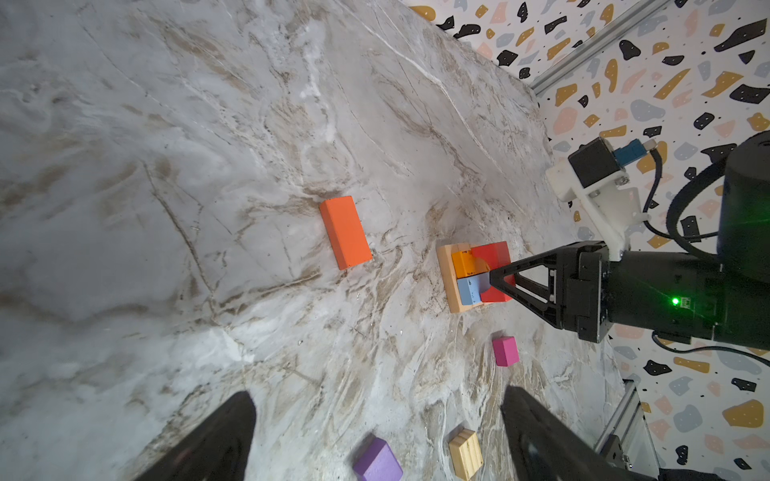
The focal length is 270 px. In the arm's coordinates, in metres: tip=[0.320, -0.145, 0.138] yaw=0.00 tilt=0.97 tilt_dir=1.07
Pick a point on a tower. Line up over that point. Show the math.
Tower: pixel (462, 270)
Where the gripper would land: (273, 381)
Gap right in the picture: about 0.192 m
Gap up in the picture: about 0.101 m
Picture right, in the arm's axes = (cos(yaw), sin(yaw)) = (cos(0.00), sin(0.00)) = (1.000, 0.000)
Picture up, in the arm's axes = (-sin(yaw), cos(yaw)) = (0.000, 1.000)
Move = gap right * picture right + gap up * picture up = 0.192 * (1.000, 0.000) + 0.101 * (0.000, 1.000) = (0.192, 0.101) m
New position = tip + move = (0.320, -0.145) + (0.192, 0.101) = (0.512, -0.044) m
Distance to move = sqrt(0.192^2 + 0.101^2) = 0.217 m
Already lined up (within 0.02 m)? 0.217 >= 0.02, so no
